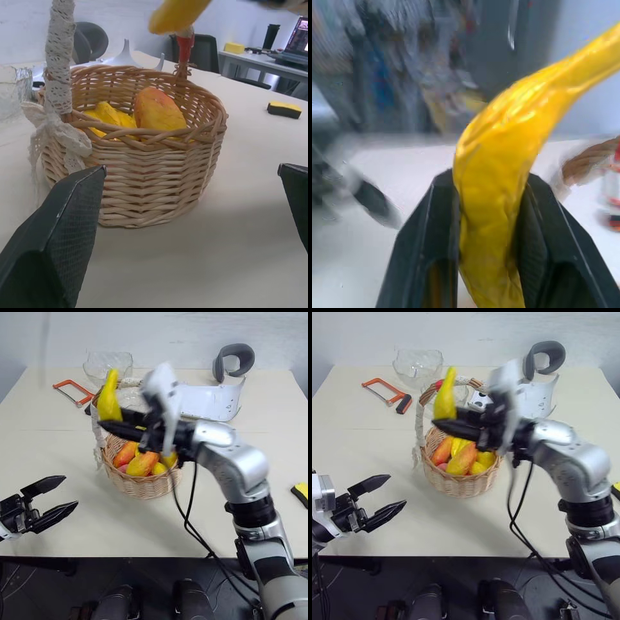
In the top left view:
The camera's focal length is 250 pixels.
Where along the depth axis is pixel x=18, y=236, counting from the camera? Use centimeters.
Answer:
6.0 cm.
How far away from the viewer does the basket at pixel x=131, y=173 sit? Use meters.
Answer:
0.208 m.
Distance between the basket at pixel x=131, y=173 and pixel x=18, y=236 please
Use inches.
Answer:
5.9 in.
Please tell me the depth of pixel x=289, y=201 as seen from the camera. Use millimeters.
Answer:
92 mm.
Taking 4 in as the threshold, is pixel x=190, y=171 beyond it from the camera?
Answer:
Yes.
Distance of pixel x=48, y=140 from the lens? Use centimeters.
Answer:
19.3 cm.
